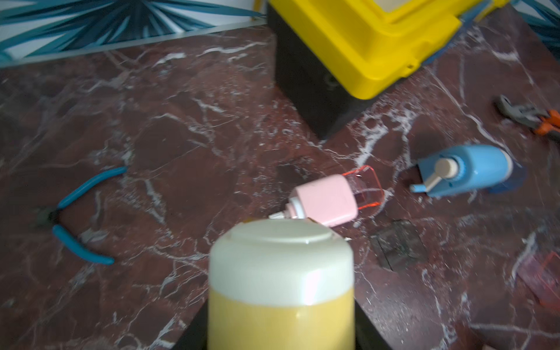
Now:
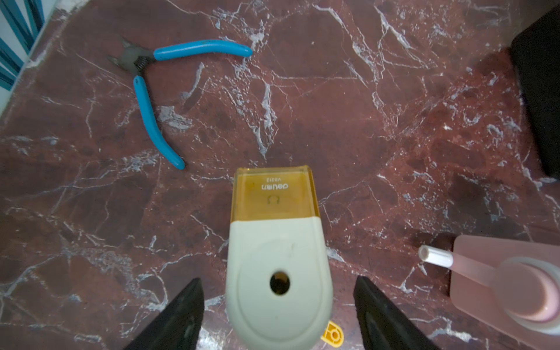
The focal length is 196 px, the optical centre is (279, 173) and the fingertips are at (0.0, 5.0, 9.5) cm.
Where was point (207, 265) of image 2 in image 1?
[157, 306]
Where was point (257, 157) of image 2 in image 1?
[159, 225]
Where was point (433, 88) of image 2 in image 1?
[245, 126]
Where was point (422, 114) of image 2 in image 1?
[245, 144]
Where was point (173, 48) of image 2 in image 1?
[71, 195]
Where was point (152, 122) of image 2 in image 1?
[79, 247]
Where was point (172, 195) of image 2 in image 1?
[114, 282]
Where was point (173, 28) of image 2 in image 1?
[65, 180]
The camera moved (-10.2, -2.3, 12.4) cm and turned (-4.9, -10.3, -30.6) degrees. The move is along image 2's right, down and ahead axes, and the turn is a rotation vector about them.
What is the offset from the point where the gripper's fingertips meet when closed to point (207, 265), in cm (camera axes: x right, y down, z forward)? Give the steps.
Match in image 1: (157, 306)
Lens distortion: small, but non-square pixels can throw off triangulation
Estimated depth ≈ 15.7 cm
Right of the camera ≈ -5.8 cm
Down from the camera ≈ 6.9 cm
Offset = (right, down, depth) - fingertips = (-5.8, 6.9, 15.7) - (0.0, 5.0, 9.5) = (-5.8, 1.9, 6.2) cm
Is that point where the fingertips would close? no
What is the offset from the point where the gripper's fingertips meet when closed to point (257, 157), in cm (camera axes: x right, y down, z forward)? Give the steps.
Match in image 1: (159, 225)
Lens distortion: small
Corrected for the turn = (159, 225) rotated by (4.9, 10.3, 30.6) degrees = (198, 152)
Disparity in x = 198 - 257 = -59 px
Pixels from centre = 198 - 279 = -81 px
Depth = (focal length × move right - pixels from centre × move ahead) / disparity = (196 × (-10.2) - (-81) × 12.4) / (-59) = (-1999.2 - (-1004.4)) / (-59) = -994.8 / (-59) = 16.9 cm
Right of the camera = (x - centre x) × depth / focal length = (257 - 279) × 16.9 / 196 = -1.9 cm
Down from the camera = (y - centre y) × depth / focal length = (157 - 173) × 16.9 / 196 = -1.4 cm
Offset = (right, down, depth) - fingertips = (-1.9, -1.4, 16.9) - (0.0, 5.0, 9.5) = (-1.9, -6.4, 7.4) cm
Is that point where the fingertips would close? no
